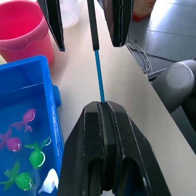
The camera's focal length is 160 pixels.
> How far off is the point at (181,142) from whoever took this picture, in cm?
Roughly 23.8 centimeters from the viewpoint.
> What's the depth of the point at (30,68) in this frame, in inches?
I'd say 8.7 inches.
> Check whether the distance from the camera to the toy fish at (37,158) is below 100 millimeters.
no
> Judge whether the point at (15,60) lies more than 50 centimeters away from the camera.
no
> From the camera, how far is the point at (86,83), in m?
Depth: 0.292 meters.
